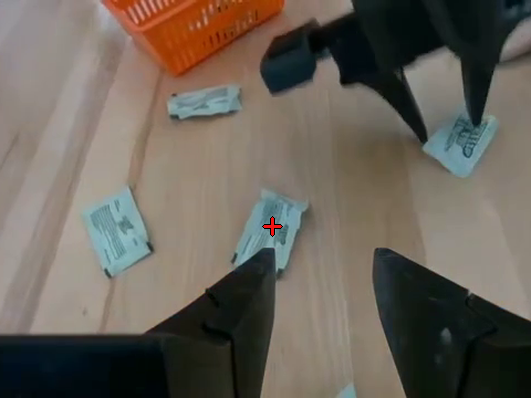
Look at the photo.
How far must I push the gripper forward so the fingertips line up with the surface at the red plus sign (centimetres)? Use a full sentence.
Ignoring sideways offset, the surface at the red plus sign is ahead of the fingertips along the gripper's axis by 11.0 cm.
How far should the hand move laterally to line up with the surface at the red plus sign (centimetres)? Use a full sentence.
Laterally, the surface at the red plus sign lies away from the gripper tips by 2.1 cm left.
